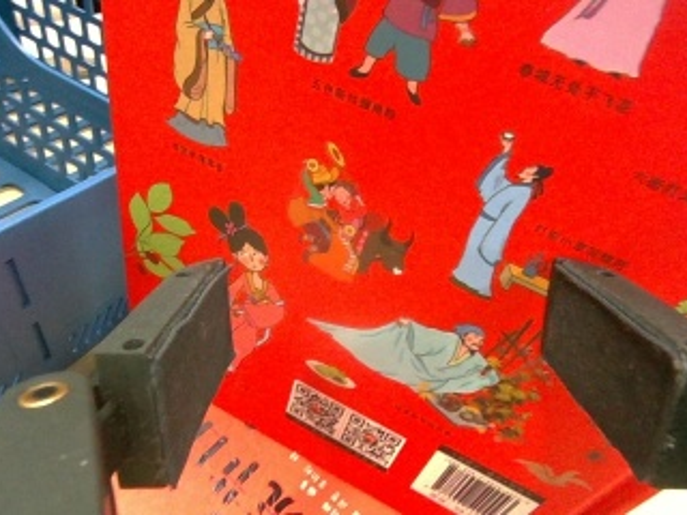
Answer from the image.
### How much depth separates the spot at 509,67 from the spot at 329,232? Answer in centimeters.
3.5

### What's the camera depth reading for the spot at 621,460? Answer in centimeters.
11.1

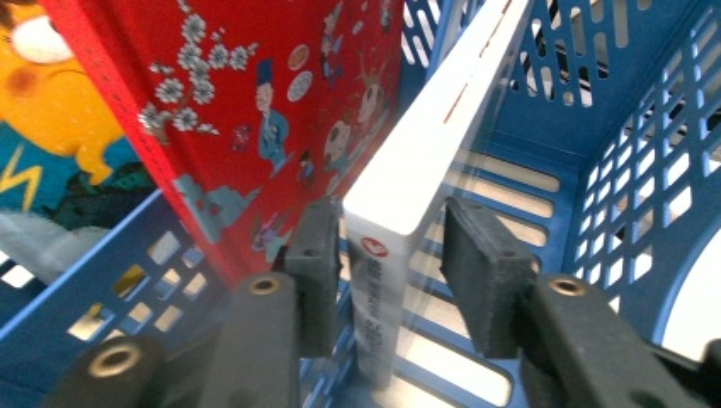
### How much depth separates the red book at 255,109 from the spot at 150,325? Answer in centimeters.
2.7

### What's the camera depth reading for the spot at 254,264? Answer in centimeters.
17.1

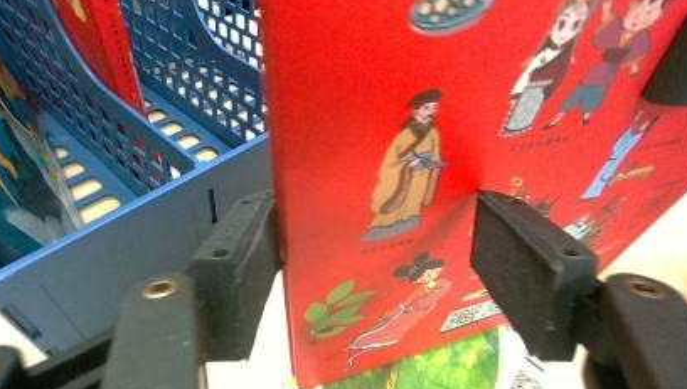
### How much depth separates the spot at 426,324 from the spot at 475,362? Answer in centimeters.
3.0

### What's the camera depth reading for the cover at 388,160? Answer in centimeters.
7.6

